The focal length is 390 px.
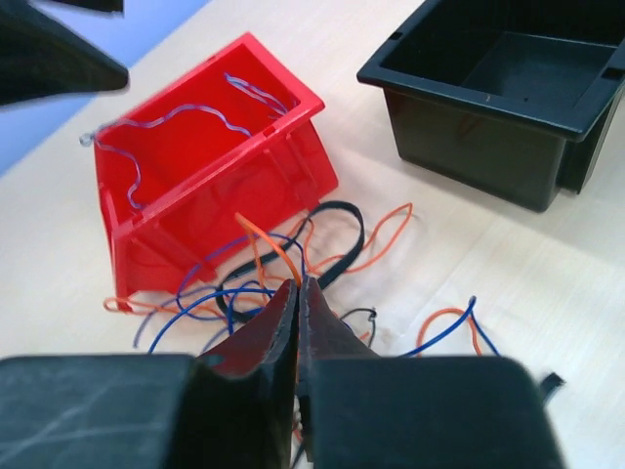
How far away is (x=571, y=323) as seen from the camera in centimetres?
18.5

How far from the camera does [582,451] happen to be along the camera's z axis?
16.0 cm

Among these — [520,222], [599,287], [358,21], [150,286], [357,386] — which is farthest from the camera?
[358,21]

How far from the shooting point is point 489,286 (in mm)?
208

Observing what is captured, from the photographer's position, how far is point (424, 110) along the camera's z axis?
211 millimetres

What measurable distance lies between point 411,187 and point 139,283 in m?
0.19

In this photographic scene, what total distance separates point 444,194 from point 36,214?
1.358 feet

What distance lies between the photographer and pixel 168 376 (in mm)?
33

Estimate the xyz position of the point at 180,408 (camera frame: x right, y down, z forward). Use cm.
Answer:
(-1.1, 1.4, 3.1)

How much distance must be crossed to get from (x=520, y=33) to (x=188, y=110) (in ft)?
0.87

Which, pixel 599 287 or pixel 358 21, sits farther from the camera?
pixel 358 21

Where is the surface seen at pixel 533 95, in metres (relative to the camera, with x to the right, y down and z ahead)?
(0.149, -0.096, 0.259)

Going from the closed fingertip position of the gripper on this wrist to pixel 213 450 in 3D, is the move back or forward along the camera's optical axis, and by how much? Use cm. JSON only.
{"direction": "back", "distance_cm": 11.0}

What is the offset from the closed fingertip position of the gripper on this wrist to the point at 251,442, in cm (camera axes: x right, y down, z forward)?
(-0.4, 1.1, -9.3)

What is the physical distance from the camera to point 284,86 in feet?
0.78

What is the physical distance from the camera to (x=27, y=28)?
5.90 inches

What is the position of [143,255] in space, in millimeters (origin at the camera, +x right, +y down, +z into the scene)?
(-107, 11, 240)

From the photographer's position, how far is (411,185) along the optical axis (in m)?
0.26

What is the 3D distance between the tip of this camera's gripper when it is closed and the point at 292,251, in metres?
0.12

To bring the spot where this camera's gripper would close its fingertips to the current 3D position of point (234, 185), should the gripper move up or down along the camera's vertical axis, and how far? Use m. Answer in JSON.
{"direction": "up", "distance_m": 0.051}

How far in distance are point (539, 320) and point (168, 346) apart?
0.22 metres

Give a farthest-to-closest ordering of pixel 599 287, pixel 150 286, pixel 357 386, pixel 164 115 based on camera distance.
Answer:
pixel 164 115
pixel 150 286
pixel 599 287
pixel 357 386

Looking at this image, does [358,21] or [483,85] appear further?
[358,21]

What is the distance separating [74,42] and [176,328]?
17.9cm

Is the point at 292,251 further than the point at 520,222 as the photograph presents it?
Yes

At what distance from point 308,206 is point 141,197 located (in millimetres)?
153

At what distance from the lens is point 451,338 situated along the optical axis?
0.20 m
